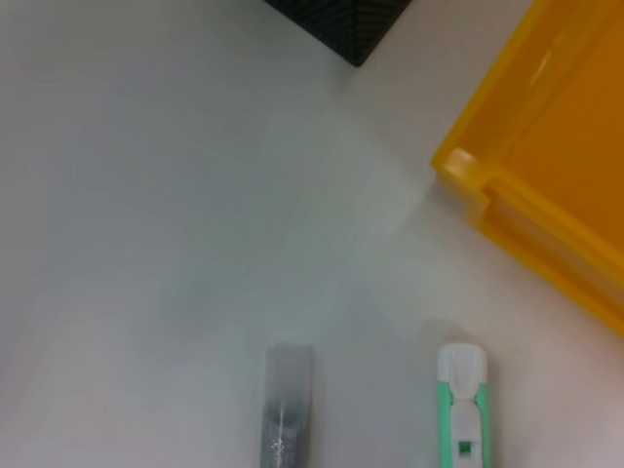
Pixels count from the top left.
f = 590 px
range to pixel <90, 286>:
20.8 cm.
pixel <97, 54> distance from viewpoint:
21.9 cm.
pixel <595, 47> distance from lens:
20.5 cm.
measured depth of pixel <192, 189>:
21.0 cm.
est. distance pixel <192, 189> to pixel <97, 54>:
6.3 cm.
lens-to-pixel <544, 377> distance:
19.4 cm.
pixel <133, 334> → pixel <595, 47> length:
18.8 cm.
